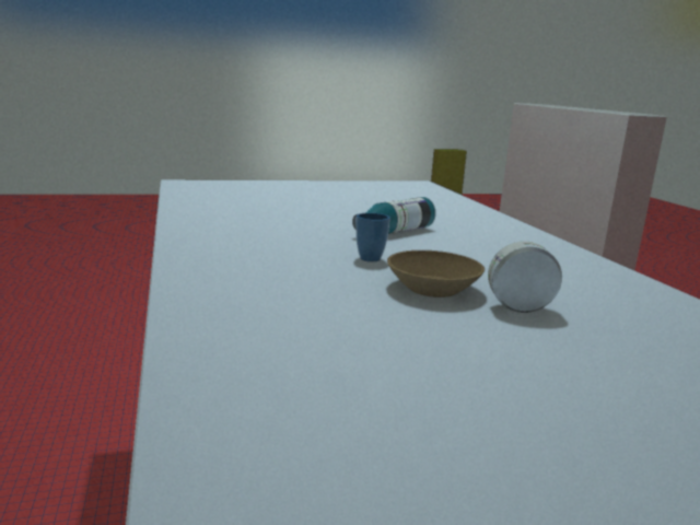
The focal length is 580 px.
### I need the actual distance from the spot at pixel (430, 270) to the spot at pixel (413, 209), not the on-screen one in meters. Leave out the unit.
0.256

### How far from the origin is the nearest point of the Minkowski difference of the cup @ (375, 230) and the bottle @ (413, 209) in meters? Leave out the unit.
0.080

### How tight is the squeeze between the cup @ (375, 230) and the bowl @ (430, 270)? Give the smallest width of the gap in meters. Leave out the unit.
0.058

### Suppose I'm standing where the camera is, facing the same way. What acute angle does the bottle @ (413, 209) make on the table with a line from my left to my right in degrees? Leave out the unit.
42

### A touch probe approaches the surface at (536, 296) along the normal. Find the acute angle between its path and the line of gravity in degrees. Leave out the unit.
90

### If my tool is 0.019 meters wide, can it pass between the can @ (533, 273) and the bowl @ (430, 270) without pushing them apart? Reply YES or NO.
NO.

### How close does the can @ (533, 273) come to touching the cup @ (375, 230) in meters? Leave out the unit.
0.193

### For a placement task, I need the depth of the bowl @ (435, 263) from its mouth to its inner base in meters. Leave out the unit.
0.030

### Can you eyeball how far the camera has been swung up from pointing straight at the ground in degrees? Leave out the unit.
73

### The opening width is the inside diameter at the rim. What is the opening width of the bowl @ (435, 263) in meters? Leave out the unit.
0.122

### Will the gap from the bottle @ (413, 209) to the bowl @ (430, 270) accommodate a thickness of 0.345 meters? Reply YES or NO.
NO.

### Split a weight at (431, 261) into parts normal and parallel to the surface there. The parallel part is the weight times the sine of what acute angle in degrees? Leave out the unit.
49

